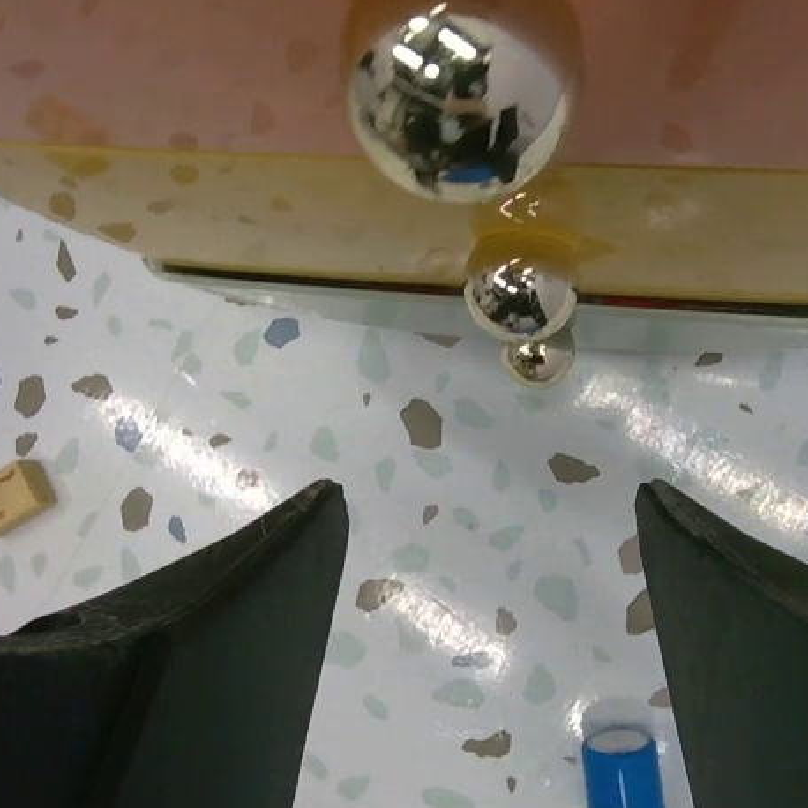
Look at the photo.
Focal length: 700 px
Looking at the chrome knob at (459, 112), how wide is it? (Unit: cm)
Approximately 1.8 centimeters.
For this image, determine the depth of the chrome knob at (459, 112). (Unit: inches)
Approximately 2.4 inches.
